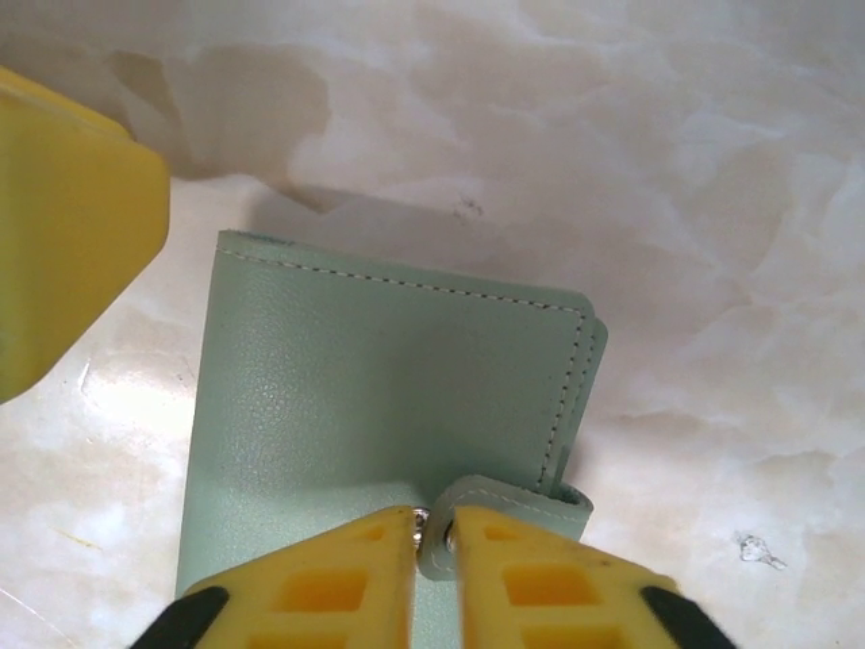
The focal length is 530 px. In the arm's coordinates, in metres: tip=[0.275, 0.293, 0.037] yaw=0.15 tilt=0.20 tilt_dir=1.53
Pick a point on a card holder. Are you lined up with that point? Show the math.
Card holder: at (379, 406)
Going straight down, the gripper lands at: (433, 499)
Offset right in the picture: about -0.009 m
Offset up in the picture: about 0.019 m
Picture right, in the arm's axes = (cos(yaw), sin(yaw)) = (cos(0.15), sin(0.15)) = (0.989, 0.149)
Picture up, in the arm's axes = (-sin(yaw), cos(yaw)) = (-0.149, 0.989)
Move = offset right * picture right + offset up * picture up = -0.009 * (0.989, 0.149) + 0.019 * (-0.149, 0.989) = (-0.012, 0.017) m
Goal = tip + move = (0.275, 0.293) + (-0.012, 0.017) = (0.263, 0.310) m
Length of the move = sqrt((-0.012)^2 + 0.017^2) = 0.021 m
Lined up (within 0.02 m)? 0.021 >= 0.02, so no
